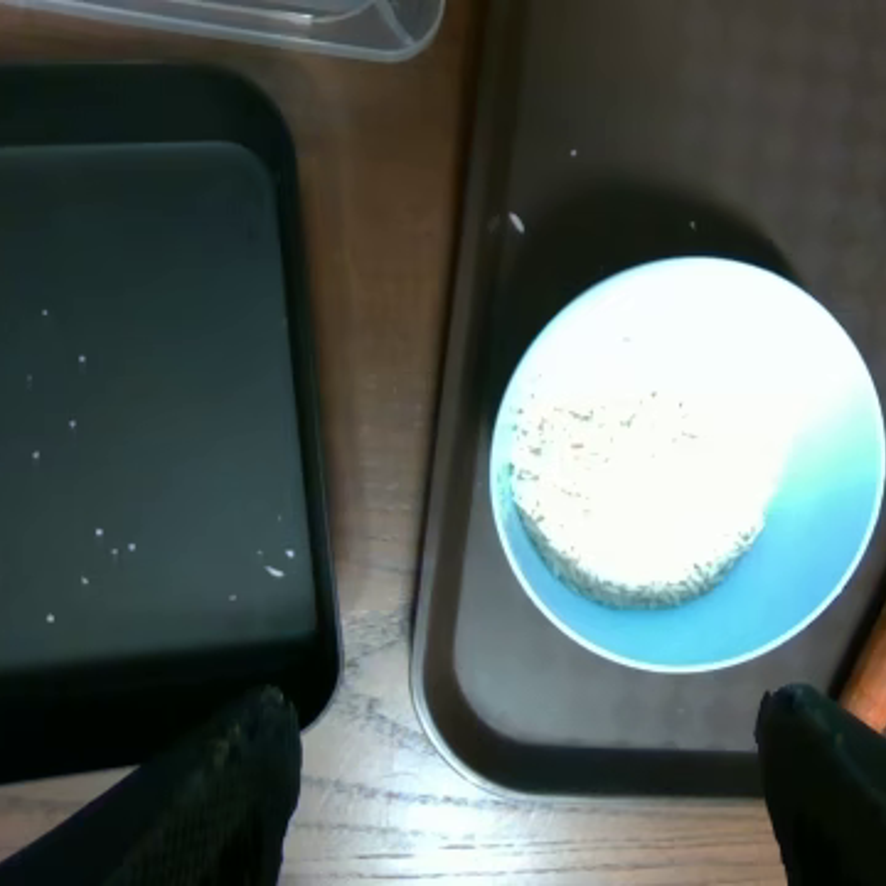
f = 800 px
> How much approach distance remains between the fingertips and the small light-blue cup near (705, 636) in cm?
13.5
> can u tell if the small light-blue cup is left or right of gripper
right
